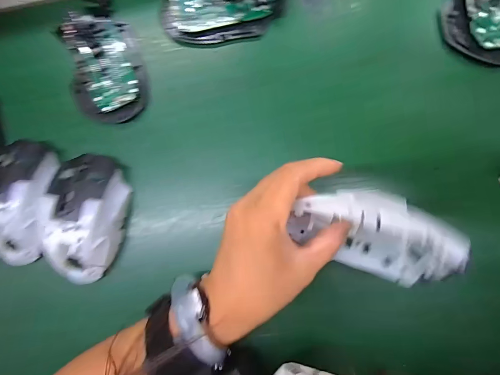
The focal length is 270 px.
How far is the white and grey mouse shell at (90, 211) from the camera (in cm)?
23.8
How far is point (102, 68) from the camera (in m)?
0.255
